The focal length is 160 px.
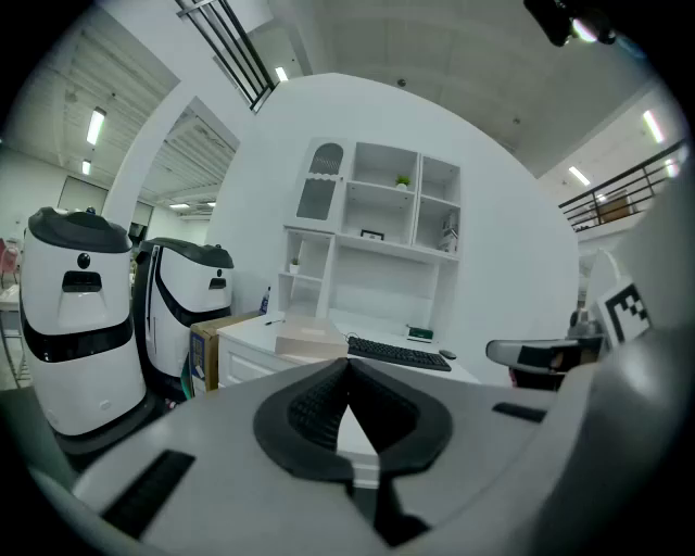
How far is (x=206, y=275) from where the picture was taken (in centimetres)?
82.3

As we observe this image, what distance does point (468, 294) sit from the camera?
2.566 feet

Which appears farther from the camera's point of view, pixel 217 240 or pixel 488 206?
pixel 217 240

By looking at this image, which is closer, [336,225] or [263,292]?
[336,225]

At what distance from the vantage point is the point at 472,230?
0.83 meters

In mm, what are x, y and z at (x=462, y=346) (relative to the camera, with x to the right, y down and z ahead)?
(730, 436, 866)

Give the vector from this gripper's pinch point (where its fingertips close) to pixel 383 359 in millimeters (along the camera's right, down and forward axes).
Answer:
(134, 259, 469)

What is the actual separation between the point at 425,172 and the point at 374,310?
3.373 ft

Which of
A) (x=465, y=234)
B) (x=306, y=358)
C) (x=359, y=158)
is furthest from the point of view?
(x=359, y=158)

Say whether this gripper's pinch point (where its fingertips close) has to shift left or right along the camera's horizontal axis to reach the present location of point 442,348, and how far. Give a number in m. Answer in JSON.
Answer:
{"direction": "right", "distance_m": 0.520}

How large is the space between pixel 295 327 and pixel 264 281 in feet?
2.58

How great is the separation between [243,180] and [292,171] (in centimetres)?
55.2

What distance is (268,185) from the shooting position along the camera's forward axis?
126.6cm

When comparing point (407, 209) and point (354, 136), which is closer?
point (407, 209)

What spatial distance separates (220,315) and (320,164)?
120.0cm

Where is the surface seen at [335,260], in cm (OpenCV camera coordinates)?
(-7.0, -10.9, 97.3)

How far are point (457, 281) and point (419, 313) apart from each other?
0.36 meters

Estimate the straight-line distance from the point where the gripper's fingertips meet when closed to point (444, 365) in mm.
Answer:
664

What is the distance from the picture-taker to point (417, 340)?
3.021ft

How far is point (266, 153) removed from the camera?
1.30 m

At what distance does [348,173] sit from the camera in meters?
0.84

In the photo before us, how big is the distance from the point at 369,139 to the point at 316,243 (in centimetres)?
100.3

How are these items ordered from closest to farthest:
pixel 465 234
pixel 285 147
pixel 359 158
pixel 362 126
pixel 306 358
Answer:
pixel 306 358
pixel 465 234
pixel 359 158
pixel 362 126
pixel 285 147

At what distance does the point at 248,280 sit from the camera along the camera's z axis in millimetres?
1235

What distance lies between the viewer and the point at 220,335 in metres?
0.49

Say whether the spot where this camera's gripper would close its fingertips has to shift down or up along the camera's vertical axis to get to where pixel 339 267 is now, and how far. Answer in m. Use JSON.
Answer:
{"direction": "up", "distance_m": 0.127}

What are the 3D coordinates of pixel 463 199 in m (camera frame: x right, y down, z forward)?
(0.689, -0.469, 0.793)
